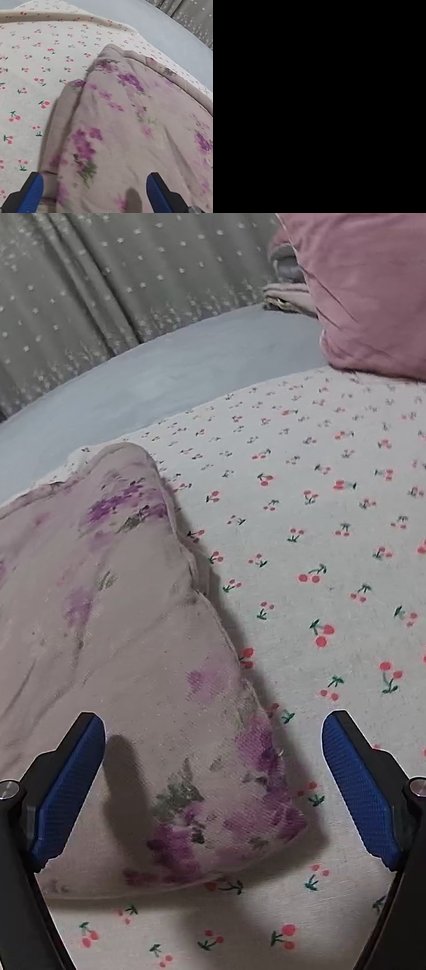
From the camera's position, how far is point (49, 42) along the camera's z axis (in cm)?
30.4

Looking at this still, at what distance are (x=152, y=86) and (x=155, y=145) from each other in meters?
0.108

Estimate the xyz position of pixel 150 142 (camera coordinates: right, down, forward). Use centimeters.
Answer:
(4.5, 3.5, 17.7)

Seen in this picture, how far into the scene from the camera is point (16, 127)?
182 mm

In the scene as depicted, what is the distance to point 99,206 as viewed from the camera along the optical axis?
115 mm

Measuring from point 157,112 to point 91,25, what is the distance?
0.311m

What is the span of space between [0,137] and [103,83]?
12.9cm

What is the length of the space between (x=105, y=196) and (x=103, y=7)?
0.632 meters

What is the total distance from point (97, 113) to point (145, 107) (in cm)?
6.6

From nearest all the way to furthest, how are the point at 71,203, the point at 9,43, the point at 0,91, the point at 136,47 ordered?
1. the point at 71,203
2. the point at 0,91
3. the point at 9,43
4. the point at 136,47

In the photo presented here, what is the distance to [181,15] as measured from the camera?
1950 millimetres

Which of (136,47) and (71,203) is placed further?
(136,47)

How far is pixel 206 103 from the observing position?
32.5cm

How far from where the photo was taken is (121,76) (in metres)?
0.231

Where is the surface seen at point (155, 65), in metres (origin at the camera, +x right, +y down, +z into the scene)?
(0.088, -0.075, 0.312)

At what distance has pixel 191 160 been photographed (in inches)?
7.26

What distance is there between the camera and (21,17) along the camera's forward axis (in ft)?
1.028

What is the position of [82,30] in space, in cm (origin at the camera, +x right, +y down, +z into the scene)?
(-5.1, -17.6, 39.0)

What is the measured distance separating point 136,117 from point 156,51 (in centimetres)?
38.8

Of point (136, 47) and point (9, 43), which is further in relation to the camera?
point (136, 47)

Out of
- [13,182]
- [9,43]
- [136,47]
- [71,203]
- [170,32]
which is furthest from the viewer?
[170,32]

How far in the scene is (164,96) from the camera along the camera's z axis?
10.04 inches
